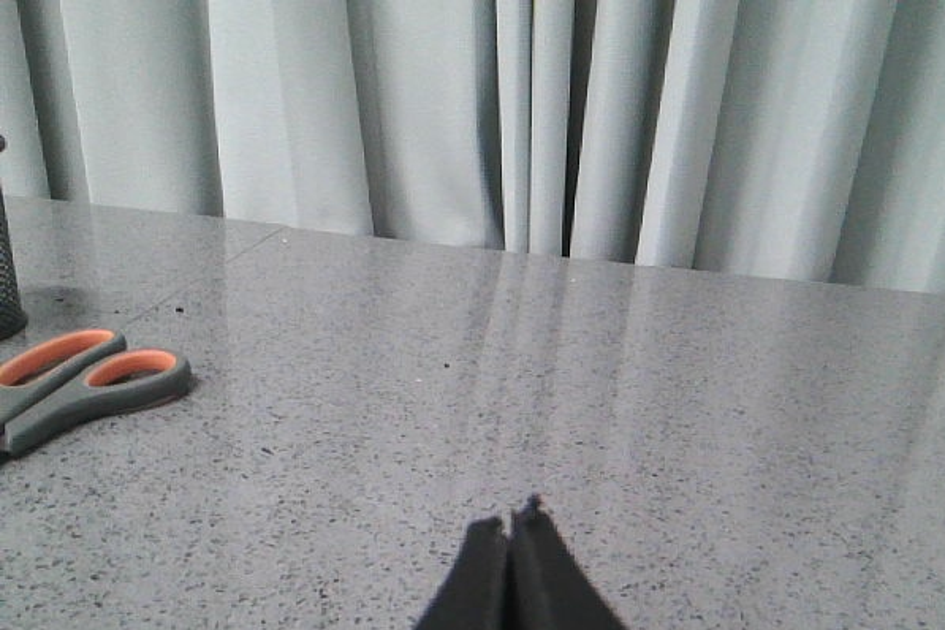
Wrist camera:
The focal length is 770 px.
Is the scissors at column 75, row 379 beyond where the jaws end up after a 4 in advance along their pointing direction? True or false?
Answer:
true
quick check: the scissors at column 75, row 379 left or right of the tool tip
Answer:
left
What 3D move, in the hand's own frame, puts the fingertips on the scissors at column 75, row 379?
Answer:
7.5 in left, then 2.2 in down, then 8.8 in forward
